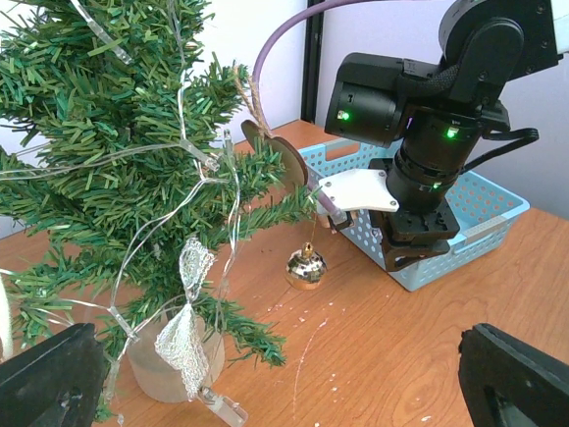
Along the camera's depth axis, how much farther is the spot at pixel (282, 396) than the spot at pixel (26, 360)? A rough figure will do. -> 312 mm
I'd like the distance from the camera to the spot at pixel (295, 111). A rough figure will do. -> 1001 mm
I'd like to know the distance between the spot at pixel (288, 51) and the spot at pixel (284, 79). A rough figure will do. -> 63 mm
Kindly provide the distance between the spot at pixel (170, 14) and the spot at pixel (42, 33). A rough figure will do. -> 67 mm
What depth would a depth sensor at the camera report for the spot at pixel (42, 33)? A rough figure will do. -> 197 mm
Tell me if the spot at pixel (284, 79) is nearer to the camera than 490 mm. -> no
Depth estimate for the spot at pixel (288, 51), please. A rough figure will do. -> 887 mm
